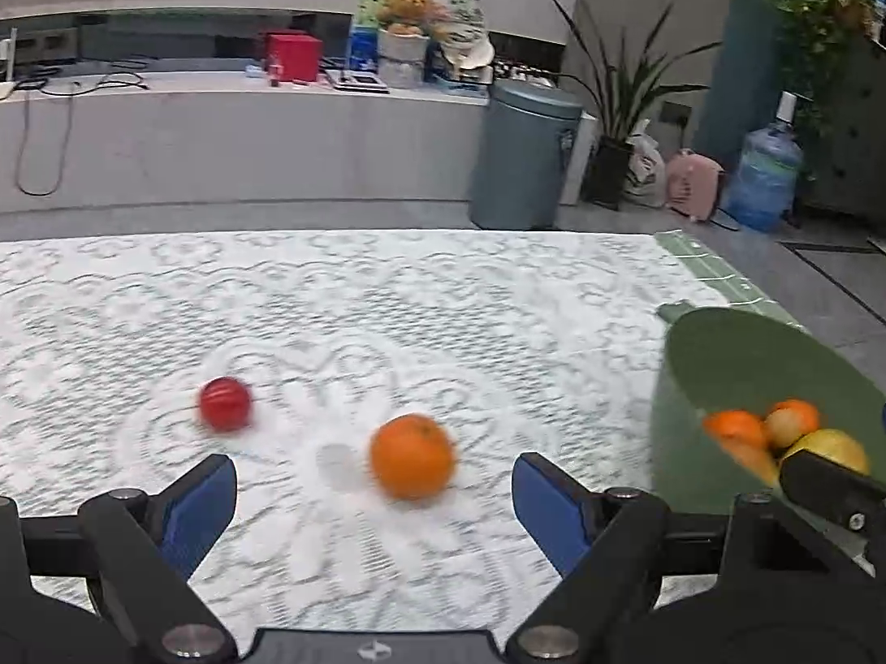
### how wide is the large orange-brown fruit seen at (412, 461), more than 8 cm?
nope

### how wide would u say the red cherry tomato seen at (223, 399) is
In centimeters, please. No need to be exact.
3 cm

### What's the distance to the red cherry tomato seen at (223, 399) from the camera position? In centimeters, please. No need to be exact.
32 cm

